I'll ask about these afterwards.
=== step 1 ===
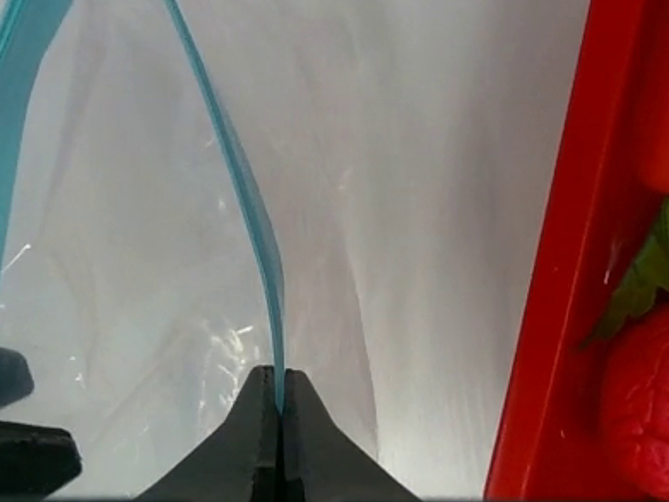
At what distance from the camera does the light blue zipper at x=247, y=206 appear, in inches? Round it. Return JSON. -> {"answer_in": 13}
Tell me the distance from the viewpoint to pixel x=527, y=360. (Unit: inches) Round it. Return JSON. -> {"answer_in": 8}
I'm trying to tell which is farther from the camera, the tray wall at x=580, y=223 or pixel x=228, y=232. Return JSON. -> {"answer": "pixel x=228, y=232"}
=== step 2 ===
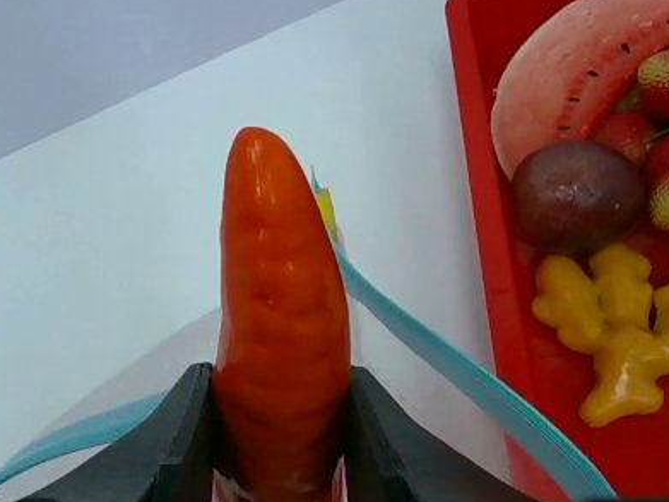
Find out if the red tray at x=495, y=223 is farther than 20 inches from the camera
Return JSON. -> {"answer": false}
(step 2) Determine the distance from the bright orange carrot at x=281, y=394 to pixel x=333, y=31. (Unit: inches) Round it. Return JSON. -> {"answer_in": 19}
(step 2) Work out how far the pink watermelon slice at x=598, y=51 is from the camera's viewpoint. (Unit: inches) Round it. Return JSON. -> {"answer_in": 15}
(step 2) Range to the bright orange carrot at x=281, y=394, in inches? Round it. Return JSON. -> {"answer_in": 5}
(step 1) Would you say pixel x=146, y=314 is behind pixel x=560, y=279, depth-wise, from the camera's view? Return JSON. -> {"answer": true}
